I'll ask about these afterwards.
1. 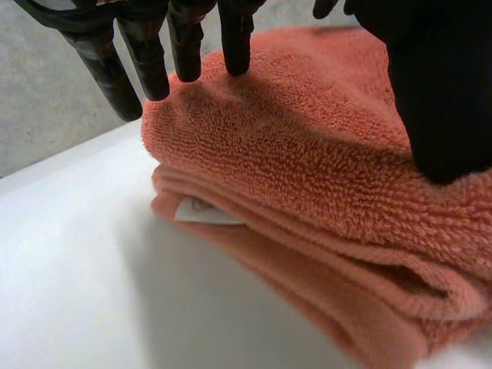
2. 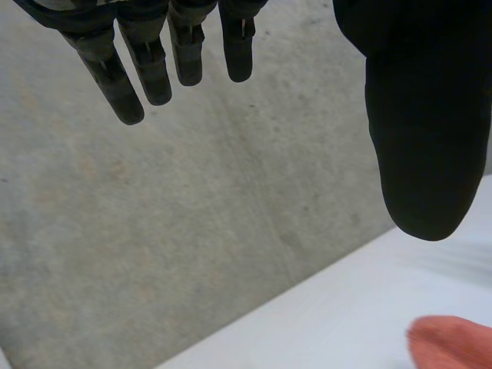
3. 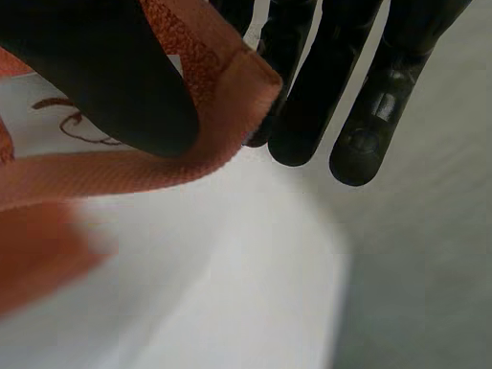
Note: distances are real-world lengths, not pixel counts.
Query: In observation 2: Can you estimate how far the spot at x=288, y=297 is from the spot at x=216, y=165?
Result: 333 mm
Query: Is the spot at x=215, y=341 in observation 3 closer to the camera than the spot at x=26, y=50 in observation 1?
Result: yes
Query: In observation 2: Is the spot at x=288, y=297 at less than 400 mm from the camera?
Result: no
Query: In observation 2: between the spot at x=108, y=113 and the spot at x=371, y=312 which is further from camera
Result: the spot at x=108, y=113
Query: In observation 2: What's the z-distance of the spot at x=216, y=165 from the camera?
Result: 674 mm
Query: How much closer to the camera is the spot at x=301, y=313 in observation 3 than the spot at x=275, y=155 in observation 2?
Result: 257 mm
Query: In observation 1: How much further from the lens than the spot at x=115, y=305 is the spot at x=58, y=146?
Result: 321 mm
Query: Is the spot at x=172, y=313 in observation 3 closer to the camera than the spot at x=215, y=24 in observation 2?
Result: yes
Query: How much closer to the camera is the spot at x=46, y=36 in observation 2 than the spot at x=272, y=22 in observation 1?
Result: 98 mm
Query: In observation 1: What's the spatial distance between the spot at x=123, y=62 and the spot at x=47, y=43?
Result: 117 mm
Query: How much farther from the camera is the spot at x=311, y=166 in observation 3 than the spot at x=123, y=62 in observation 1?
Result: 113 mm
